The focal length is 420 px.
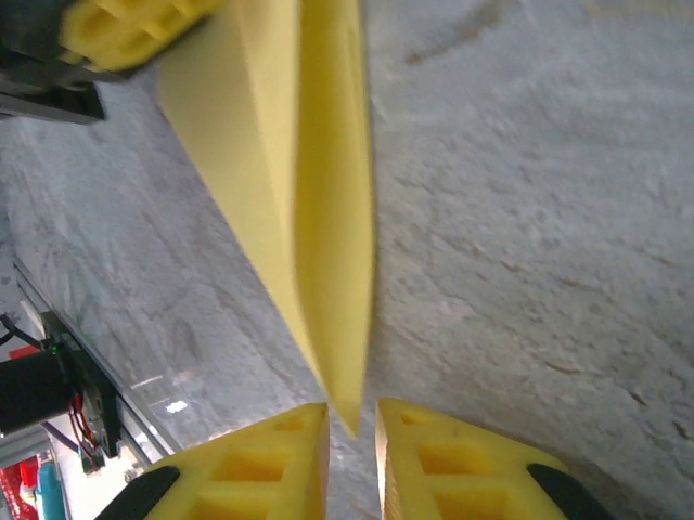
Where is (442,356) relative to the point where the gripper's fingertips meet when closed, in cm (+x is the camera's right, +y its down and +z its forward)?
(2.1, -1.3, 0.4)

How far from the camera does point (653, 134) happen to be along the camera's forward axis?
62mm

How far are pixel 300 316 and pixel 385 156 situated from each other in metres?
0.051

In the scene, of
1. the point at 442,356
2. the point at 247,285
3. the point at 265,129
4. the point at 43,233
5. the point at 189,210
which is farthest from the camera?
the point at 43,233

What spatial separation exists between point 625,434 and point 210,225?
143mm

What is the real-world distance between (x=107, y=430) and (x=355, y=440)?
11.54 inches

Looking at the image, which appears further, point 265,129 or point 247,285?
point 247,285

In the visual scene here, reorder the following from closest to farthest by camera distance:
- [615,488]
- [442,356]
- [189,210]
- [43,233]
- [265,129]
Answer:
[615,488], [442,356], [265,129], [189,210], [43,233]

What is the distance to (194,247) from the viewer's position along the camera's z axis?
0.178 metres

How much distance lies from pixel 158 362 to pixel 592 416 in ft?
0.736

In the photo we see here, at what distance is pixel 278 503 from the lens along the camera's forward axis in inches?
2.19

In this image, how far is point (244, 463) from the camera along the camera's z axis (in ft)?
0.235

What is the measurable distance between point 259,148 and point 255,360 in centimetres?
7.9

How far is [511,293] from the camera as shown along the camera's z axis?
8.3 centimetres

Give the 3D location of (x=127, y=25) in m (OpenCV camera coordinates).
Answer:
(-0.056, -0.060, 0.106)

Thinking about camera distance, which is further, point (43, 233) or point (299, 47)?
point (43, 233)

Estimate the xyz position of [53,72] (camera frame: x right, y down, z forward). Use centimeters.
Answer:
(-7.3, -4.7, 10.4)

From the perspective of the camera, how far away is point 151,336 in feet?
0.785

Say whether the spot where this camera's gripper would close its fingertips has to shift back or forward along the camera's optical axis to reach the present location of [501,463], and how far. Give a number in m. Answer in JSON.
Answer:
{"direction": "back", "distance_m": 0.029}

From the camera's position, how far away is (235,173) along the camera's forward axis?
14.2 cm

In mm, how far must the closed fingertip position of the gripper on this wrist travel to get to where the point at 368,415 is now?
29

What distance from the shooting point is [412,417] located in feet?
0.268

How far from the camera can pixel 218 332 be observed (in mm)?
178

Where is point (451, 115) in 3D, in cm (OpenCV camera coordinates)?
(2.1, -2.9, 8.5)

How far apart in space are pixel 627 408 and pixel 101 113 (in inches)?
7.06

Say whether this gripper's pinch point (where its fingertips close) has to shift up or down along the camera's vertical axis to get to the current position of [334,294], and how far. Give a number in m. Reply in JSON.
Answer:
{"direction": "up", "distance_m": 0.026}

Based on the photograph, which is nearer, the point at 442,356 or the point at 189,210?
the point at 442,356
